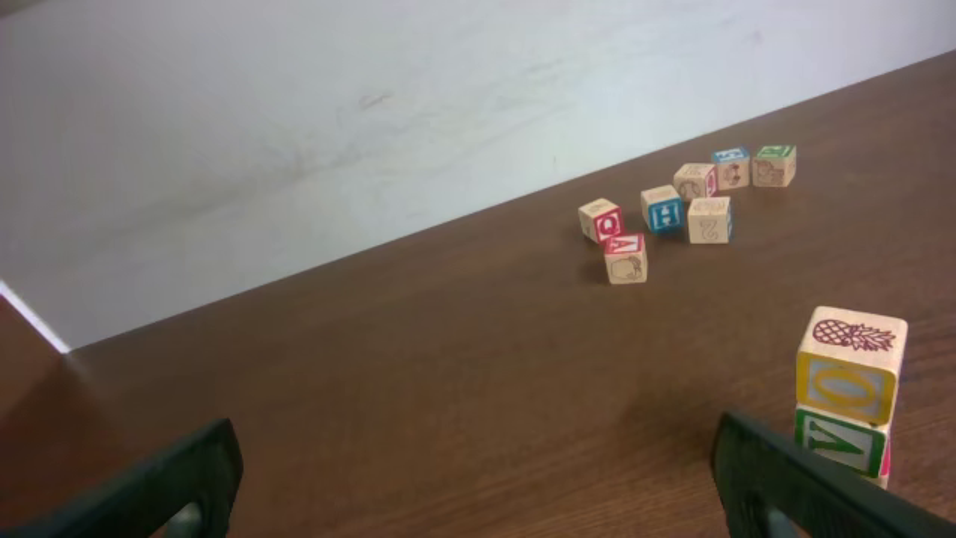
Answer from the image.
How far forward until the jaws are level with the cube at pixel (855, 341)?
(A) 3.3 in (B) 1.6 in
(A) 3.3 in
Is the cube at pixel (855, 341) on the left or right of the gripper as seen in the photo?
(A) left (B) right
(B) right
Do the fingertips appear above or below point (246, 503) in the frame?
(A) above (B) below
(A) above
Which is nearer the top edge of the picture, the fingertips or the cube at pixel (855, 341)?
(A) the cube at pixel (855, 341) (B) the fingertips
(A) the cube at pixel (855, 341)
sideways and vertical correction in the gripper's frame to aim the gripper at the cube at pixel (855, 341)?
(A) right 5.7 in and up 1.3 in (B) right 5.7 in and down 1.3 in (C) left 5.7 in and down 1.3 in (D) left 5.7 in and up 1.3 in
(B) right 5.7 in and down 1.3 in
